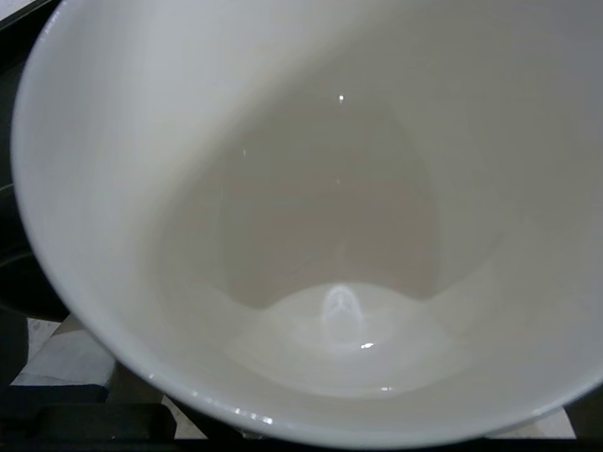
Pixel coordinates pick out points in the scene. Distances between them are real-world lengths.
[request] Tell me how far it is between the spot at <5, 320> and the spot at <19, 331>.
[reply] 0.6 cm.
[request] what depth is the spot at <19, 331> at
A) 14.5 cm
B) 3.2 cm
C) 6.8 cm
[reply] A
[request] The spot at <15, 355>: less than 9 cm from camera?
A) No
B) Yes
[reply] A
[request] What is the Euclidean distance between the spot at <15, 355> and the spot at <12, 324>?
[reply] 1.2 cm.
